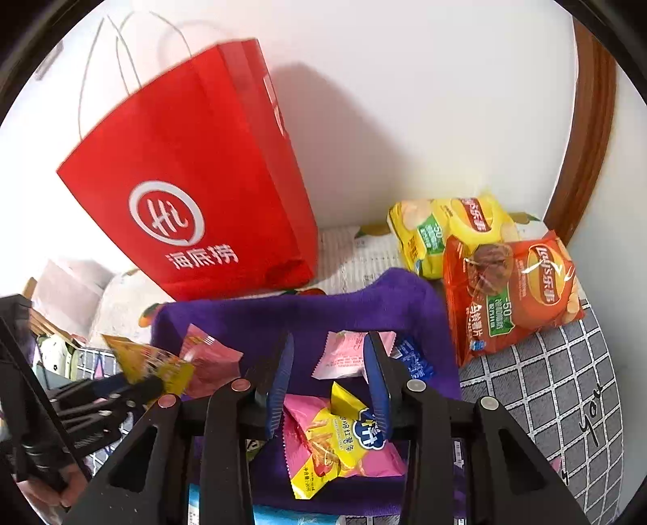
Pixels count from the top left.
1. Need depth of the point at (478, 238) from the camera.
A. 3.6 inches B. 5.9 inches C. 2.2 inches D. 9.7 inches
D
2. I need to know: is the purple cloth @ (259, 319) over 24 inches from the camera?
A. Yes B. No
B
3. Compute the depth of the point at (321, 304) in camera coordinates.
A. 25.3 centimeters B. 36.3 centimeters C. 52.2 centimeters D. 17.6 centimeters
A
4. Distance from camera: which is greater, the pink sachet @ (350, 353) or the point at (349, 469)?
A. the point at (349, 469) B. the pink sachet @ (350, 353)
B
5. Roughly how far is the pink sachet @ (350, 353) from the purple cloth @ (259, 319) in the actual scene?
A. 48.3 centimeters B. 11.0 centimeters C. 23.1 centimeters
B
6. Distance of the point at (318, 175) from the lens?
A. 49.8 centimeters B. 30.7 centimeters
B
